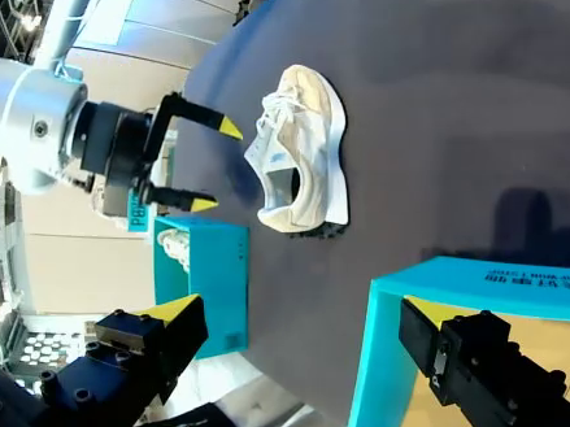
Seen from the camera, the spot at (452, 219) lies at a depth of 10.8in.
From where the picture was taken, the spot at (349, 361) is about 14.9in away.
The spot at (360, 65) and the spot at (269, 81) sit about 10.0in from each other.
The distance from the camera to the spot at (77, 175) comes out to 71.5in.
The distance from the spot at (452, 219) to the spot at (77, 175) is 98.8in.
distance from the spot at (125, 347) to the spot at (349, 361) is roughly 15.6in
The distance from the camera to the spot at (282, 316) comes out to 20.0in.
